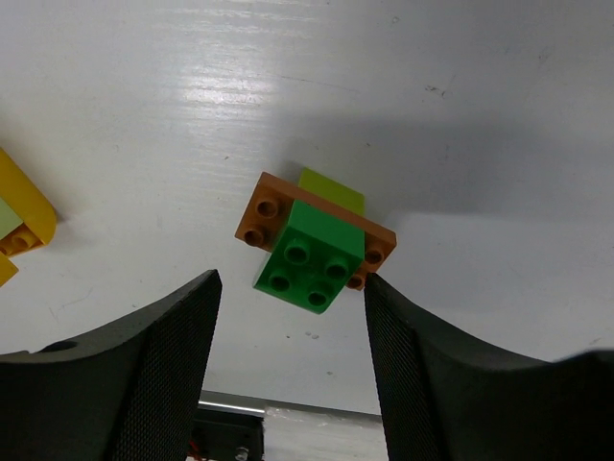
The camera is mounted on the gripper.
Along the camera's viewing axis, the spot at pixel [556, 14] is 12.6cm out.
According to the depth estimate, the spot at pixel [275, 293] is 15.1cm from the camera.
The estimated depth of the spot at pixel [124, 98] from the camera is 16.3cm.
